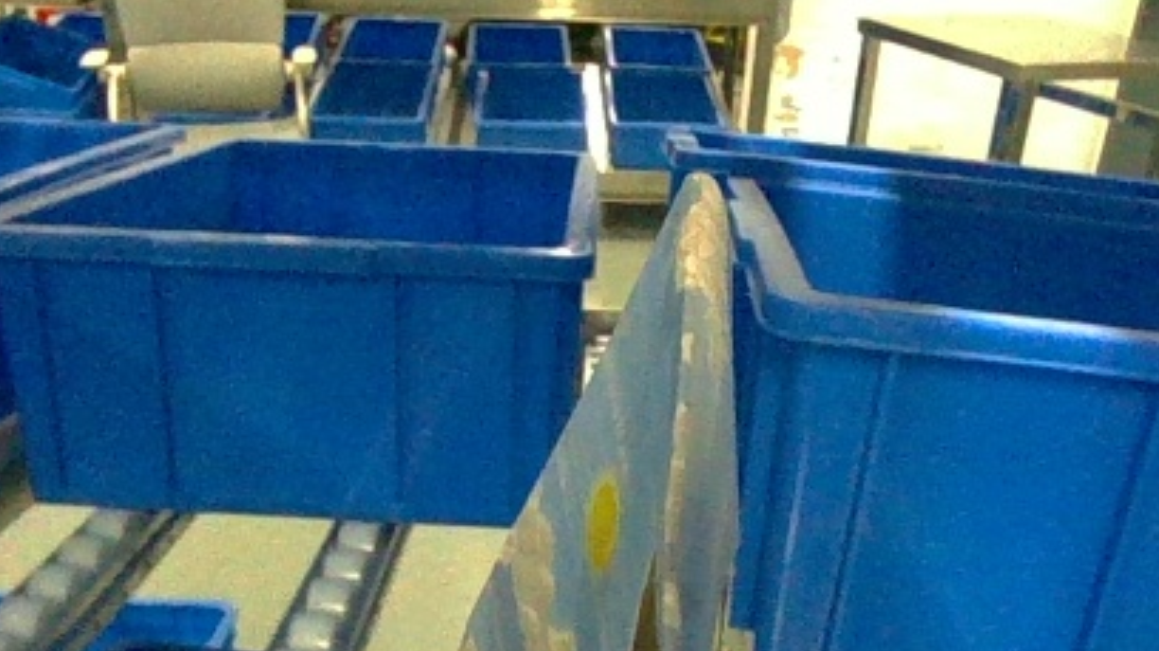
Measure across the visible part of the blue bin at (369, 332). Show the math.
True span ≈ 31.3 cm
Endpoints: (6, 318), (577, 340)
Apparent span = √((577 - 6)² + (340 - 318)²) = 571 px
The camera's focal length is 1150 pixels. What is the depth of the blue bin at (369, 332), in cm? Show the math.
Distance from the camera = focal length · true span / apparent span = 1150 · 31.3 / 571 = 63.0 cm
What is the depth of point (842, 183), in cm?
71.8
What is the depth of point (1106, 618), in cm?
44.2
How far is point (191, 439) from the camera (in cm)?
65.0
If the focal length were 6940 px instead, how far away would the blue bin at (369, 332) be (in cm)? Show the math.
Distance from the camera = focal length · true span / apparent span = 6940 · 31.3 / 571 = 380.4 cm
